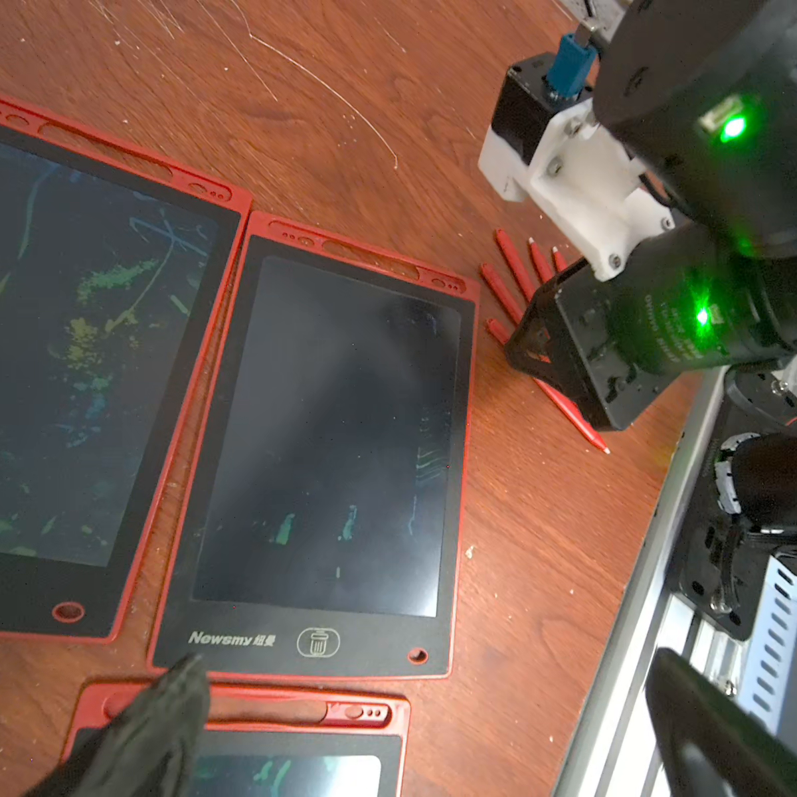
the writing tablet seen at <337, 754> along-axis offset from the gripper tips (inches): 2.2
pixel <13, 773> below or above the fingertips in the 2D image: below
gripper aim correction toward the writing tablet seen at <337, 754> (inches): left by 1.8; down by 5.6
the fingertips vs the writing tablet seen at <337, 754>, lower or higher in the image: higher
